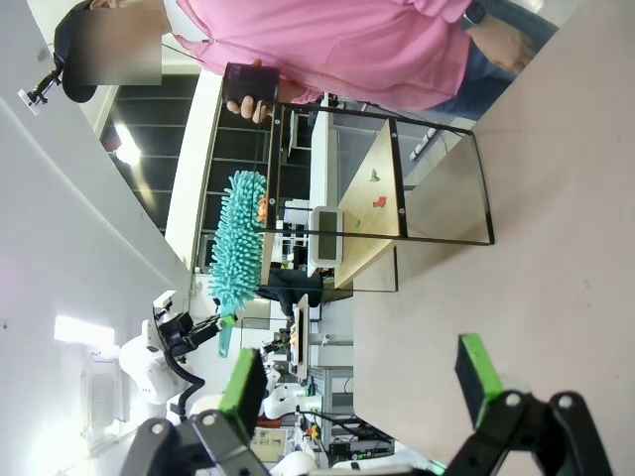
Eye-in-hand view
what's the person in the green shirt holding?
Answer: the shirt is pink, not green, and they're holding a small black object.
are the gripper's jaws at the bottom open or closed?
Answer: they're open, with a wide gap between them.
Which is the more distant of pixel (87, 334) and the shelf near (382, 189)?
Answer: Pixel (87, 334).
Which of pixel (596, 112) and pixel (81, 319) is at the front, depth-wise?
Answer: Pixel (596, 112).
Which is the closer of the two, pixel (85, 348) or pixel (75, 116)?
Answer: Pixel (75, 116).
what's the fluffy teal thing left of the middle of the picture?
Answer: a duster
i need the depth for pixel (77, 172)
Answer: 8 ft.
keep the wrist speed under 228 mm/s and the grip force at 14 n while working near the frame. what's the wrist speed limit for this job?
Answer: 228 mm/s
